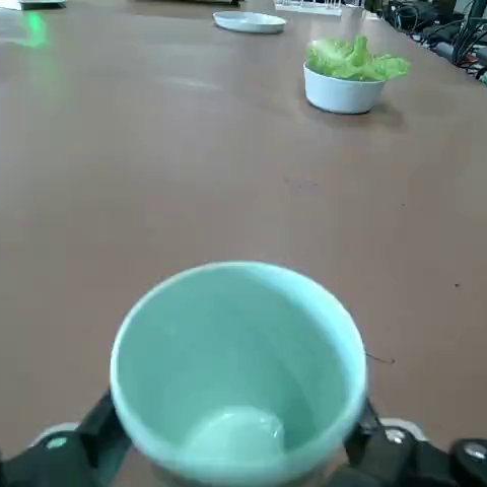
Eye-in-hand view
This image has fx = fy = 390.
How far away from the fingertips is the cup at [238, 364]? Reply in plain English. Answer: Straight-line range from the fingertips to the cup at [238, 364]: 13 mm.
